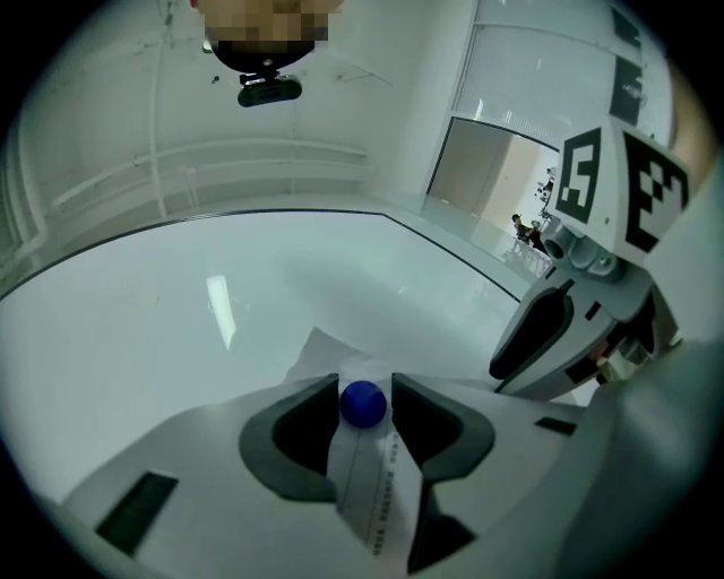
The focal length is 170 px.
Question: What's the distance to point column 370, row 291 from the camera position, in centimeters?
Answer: 19.6

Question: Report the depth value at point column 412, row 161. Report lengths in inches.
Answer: 60.3

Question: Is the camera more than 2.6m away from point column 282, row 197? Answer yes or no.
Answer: no

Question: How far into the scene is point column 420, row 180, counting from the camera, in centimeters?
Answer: 155.9

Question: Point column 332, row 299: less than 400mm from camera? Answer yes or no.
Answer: yes

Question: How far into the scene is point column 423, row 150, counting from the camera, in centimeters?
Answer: 140.2

